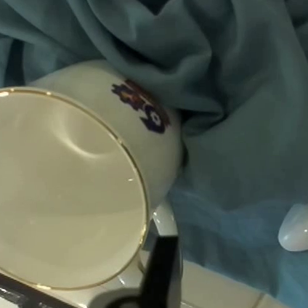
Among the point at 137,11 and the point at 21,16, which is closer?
the point at 137,11

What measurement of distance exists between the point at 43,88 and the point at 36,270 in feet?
0.269

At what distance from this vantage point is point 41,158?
0.739ft

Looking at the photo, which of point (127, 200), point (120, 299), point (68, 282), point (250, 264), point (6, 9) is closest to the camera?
point (120, 299)

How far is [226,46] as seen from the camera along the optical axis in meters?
0.245

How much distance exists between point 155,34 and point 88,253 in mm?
100

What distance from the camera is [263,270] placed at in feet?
1.032

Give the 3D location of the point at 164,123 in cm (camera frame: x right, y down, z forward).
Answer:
(0.5, -1.4, 24.9)

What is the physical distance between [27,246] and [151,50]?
0.103 metres

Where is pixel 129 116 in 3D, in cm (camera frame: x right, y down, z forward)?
(-1.0, -1.5, 22.6)

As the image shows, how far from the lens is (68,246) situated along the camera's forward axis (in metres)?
0.238

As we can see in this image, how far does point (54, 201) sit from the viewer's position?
0.232 m

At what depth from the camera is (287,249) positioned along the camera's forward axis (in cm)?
30.3

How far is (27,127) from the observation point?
22.0 centimetres

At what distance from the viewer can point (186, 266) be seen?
0.344 m

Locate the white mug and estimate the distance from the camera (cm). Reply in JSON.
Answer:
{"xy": [41, 187], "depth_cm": 23.1}

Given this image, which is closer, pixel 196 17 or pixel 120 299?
pixel 120 299

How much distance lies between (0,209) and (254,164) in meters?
0.115
